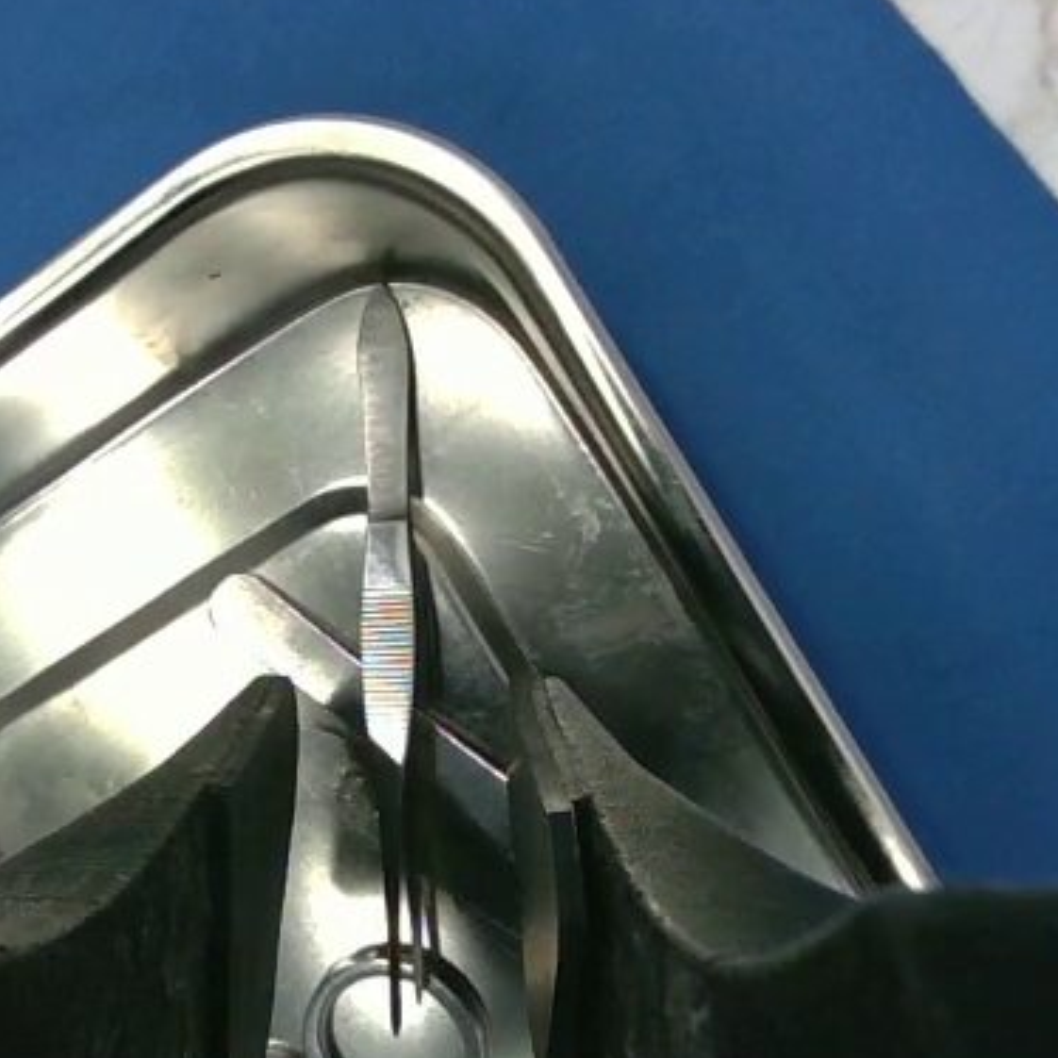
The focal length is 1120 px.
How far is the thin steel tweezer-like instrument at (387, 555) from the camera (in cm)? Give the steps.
Physical span ≈ 9.0 cm
Edges: (376, 287), (403, 900)
Span in the image = √((403 - 376)² + (900 - 287)²) = 614 px
Depth = focal length · physical span / span in the image = 1120 · 9.0 / 614 = 16.4 cm
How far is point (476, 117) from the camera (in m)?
0.158
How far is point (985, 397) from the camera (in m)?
0.148
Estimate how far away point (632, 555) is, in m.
0.157
